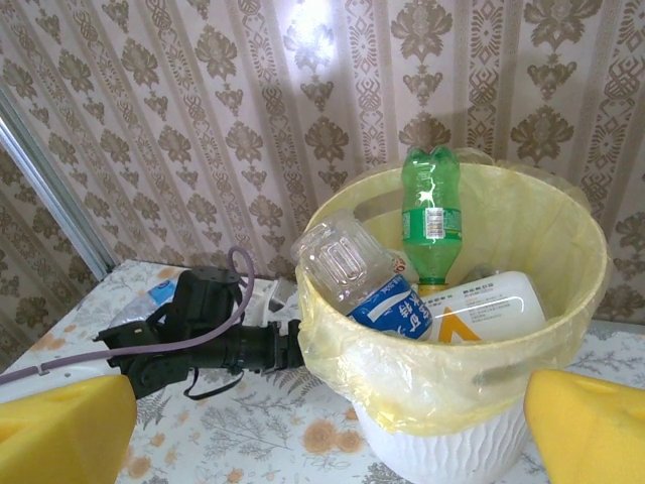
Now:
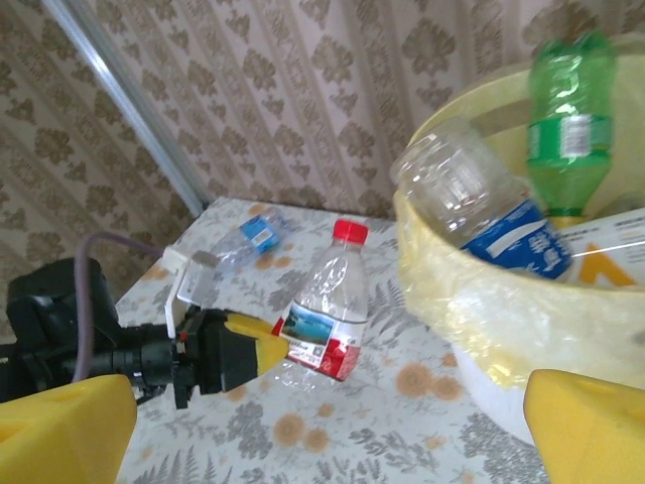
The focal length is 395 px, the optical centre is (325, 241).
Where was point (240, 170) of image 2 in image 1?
[150, 234]
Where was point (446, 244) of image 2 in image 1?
[336, 312]
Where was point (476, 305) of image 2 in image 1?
[358, 361]
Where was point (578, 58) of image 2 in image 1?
[433, 165]
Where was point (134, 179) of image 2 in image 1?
[30, 242]
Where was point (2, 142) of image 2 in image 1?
out of view
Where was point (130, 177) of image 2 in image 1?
[25, 240]
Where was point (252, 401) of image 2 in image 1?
[156, 476]
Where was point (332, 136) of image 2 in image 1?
[243, 207]
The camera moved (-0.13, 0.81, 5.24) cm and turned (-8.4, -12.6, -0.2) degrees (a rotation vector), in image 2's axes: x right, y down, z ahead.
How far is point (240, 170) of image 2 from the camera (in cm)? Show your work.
In image 1: (150, 234)
Lens distortion: small
Without the rotation = (150, 234) rotated by (8.4, 12.6, 0.2) degrees = (245, 177)
Parallax in y = 177 - 170 = 7 px, too small to triangulate
Depth by eye ≈ 86.5 cm
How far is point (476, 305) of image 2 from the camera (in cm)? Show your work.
In image 1: (358, 361)
Lens distortion: small
Without the rotation = (358, 361) rotated by (8.4, 12.6, 0.2) degrees = (446, 304)
Parallax in x = 446 - 476 = -30 px
Pixels from centre = 446 - 325 = 121 px
Depth = (focal length * move right - pixels from centre * move ahead) / parallax = (395 * (-0.13) - 121 * 5.24) / (-30) = (-51.35 - 634.04) / (-30) = -685.39 / (-30) = 22.8 cm
